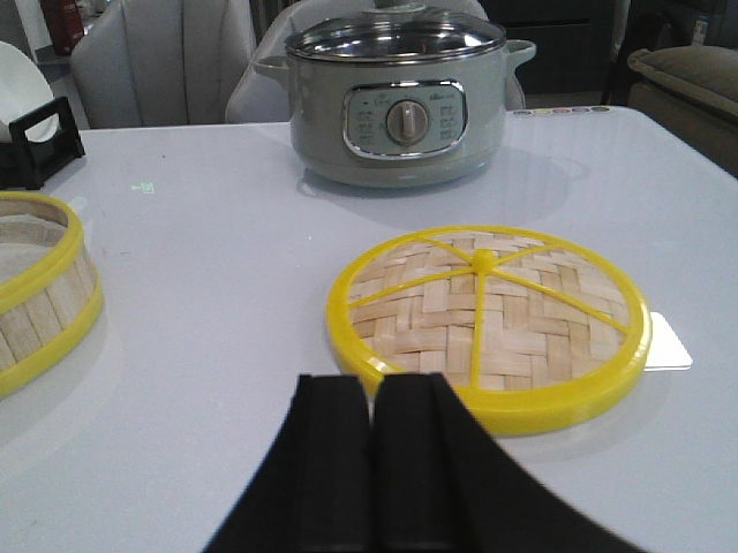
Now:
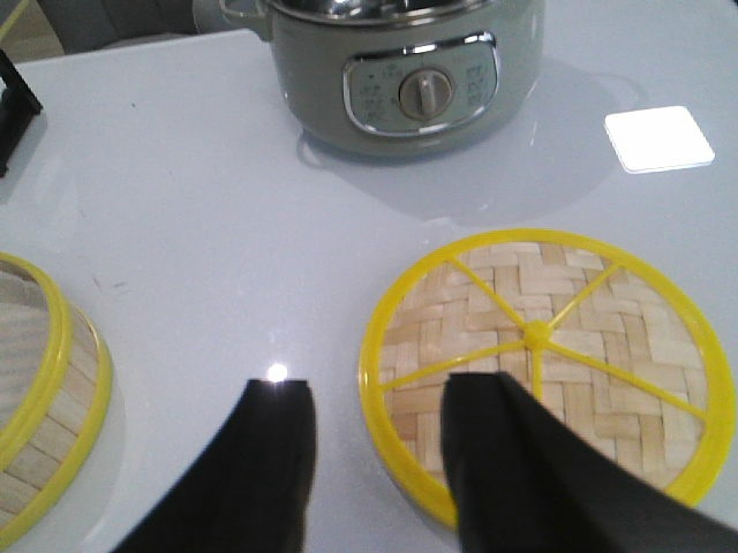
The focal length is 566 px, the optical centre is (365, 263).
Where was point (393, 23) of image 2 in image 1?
[385, 61]
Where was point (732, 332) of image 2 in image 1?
[657, 301]
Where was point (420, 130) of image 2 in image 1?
[401, 156]
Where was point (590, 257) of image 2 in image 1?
[535, 240]
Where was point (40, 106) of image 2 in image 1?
[83, 153]
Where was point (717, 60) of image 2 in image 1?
[649, 153]
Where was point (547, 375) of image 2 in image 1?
[490, 289]
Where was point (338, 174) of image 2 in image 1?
[329, 200]
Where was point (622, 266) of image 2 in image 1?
[560, 247]
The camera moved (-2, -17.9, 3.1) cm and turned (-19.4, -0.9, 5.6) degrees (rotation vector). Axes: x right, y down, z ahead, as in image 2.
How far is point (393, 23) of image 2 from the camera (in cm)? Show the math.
In image 1: (385, 61)
Lens distortion: small
Without the rotation = (385, 61) rotated by (19.4, 0.9, -5.6) degrees = (364, -198)
Parallax in y = -198 - 23 = -221 px
Pixels from centre = -198 - 263 = -461 px
Depth = (focal length · move down - pixels from centre · move ahead) / parallax = (566 · (-17.9) - (-461) · 3.1) / (-221) = (-10131.4 - (-1429.1)) / (-221) = -8702.3 / (-221) = 39.4 cm
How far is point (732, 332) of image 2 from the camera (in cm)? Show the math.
In image 1: (657, 301)
Lens distortion: small
Without the rotation = (657, 301) rotated by (19.4, 0.9, -5.6) degrees = (675, 74)
Parallax in y = 74 - 332 = -258 px
Pixels from centre = 74 - 263 = -189 px
Depth = (focal length · move down - pixels from centre · move ahead) / parallax = (566 · (-17.9) - (-189) · 3.1) / (-258) = (-10131.4 - (-585.9)) / (-258) = -9545.5 / (-258) = 37.0 cm
